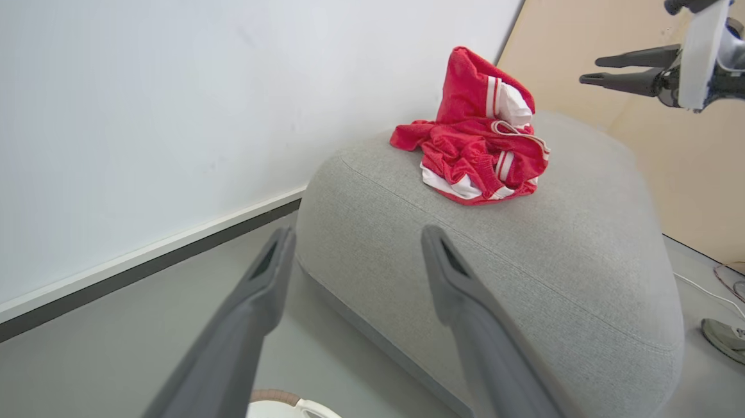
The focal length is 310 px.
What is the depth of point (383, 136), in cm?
56.0
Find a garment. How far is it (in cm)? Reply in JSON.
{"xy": [483, 166], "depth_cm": 41.4}
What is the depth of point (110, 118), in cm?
43.0
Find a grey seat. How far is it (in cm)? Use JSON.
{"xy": [563, 246], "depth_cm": 39.6}
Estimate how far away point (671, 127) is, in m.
1.219
